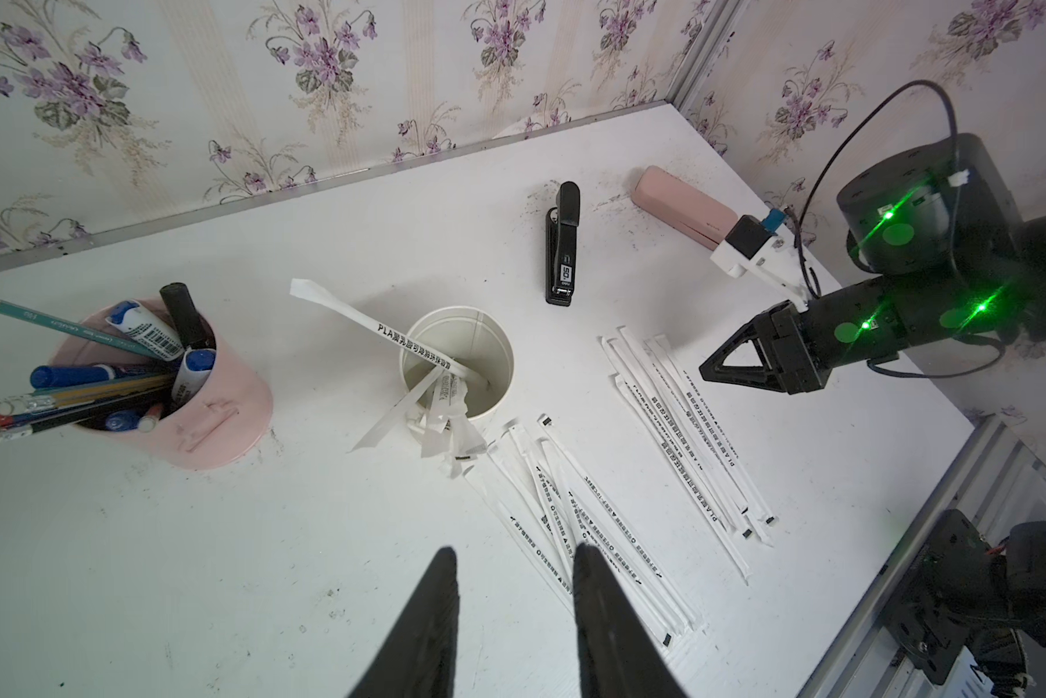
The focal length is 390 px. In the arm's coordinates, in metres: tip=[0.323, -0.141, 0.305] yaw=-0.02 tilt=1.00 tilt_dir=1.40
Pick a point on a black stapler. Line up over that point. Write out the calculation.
Black stapler: at (561, 219)
Where the gripper would land: (451, 574)
Error right in the picture: about 0.102 m
Error up in the picture: about 0.366 m
Picture right, in the arm's axes = (cos(yaw), sin(yaw)) = (cos(-0.02), sin(-0.02)) = (1.000, -0.020)
Picture up, in the arm's axes = (-sin(yaw), cos(yaw)) = (0.020, 1.000)
Move = error right * picture right + error up * picture up = 0.102 * (1.000, -0.020) + 0.366 * (0.020, 1.000) = (0.109, 0.364) m
Target = tip + move = (0.323, -0.141) + (0.109, 0.364) = (0.432, 0.223) m
Distance to move = sqrt(0.109^2 + 0.364^2) = 0.380 m
Lined up before moving (within 0.02 m)? 0.380 >= 0.02, so no
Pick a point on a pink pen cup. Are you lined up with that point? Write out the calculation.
Pink pen cup: at (201, 437)
Where the gripper would land: (451, 574)
Error right in the picture: about -0.191 m
Error up in the picture: about 0.082 m
Picture right, in the arm's axes = (cos(yaw), sin(yaw)) = (cos(-0.02), sin(-0.02)) = (1.000, -0.020)
Picture up, in the arm's axes = (-sin(yaw), cos(yaw)) = (0.020, 1.000)
Move = error right * picture right + error up * picture up = -0.191 * (1.000, -0.020) + 0.082 * (0.020, 1.000) = (-0.189, 0.086) m
Target = tip + move = (0.323, -0.141) + (-0.189, 0.086) = (0.134, -0.055) m
Distance to move = sqrt((-0.189)^2 + 0.086^2) = 0.208 m
Lined up (within 0.02 m)? 0.208 >= 0.02, so no
